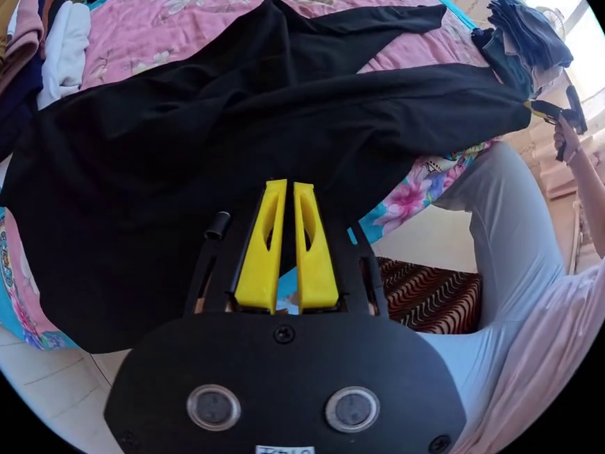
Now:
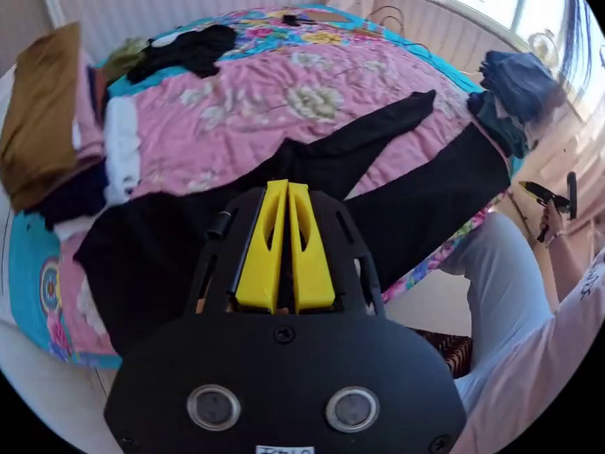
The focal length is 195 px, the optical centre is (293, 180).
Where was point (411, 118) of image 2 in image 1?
[421, 21]
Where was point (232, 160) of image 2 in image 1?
[198, 36]
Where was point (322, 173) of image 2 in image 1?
[319, 47]
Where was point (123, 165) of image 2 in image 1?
[63, 66]
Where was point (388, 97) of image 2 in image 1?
[392, 2]
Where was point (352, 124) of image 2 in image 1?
[353, 10]
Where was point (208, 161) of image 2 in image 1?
[166, 40]
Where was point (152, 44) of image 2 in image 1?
out of view
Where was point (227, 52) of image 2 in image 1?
out of view
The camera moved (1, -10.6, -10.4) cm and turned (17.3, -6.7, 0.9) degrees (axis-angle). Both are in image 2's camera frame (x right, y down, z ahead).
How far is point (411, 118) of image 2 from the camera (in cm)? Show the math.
Match in image 1: (421, 21)
Lens distortion: too large to triangulate
Depth: about 50.2 cm
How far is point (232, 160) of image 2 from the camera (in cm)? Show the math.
Match in image 1: (198, 36)
Lens distortion: too large to triangulate
Depth: about 43.8 cm
